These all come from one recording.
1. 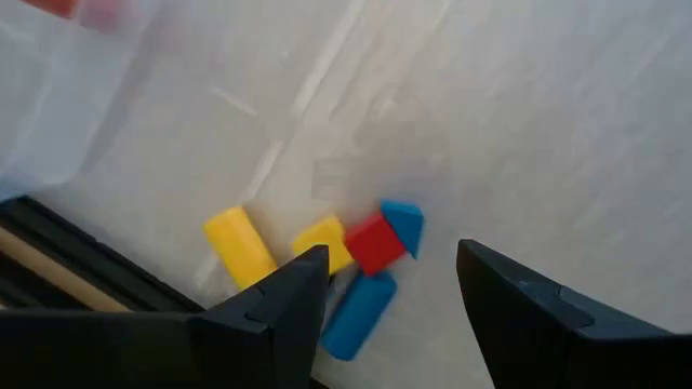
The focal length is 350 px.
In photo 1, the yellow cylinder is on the left.
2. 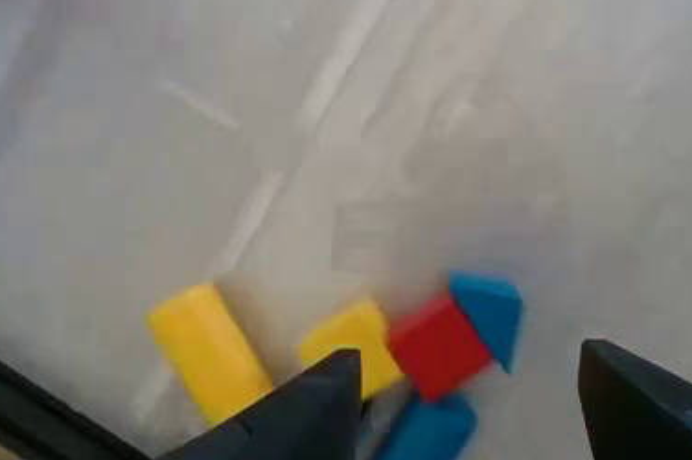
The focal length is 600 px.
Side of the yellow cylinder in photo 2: left.
